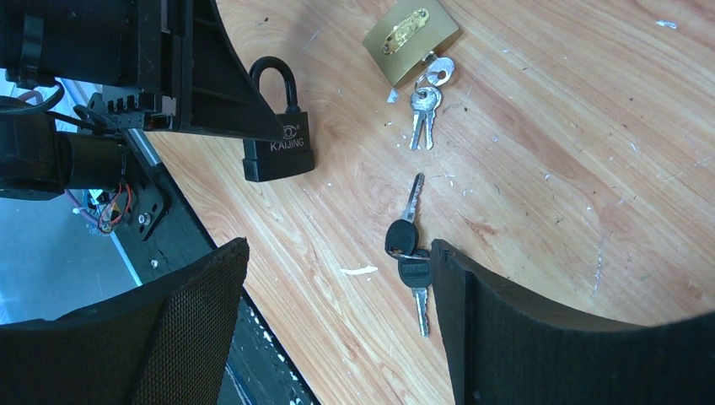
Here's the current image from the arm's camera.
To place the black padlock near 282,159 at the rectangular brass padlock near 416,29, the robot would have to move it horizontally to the right in the image.
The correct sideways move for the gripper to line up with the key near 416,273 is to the right.
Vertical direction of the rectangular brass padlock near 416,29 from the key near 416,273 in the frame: up
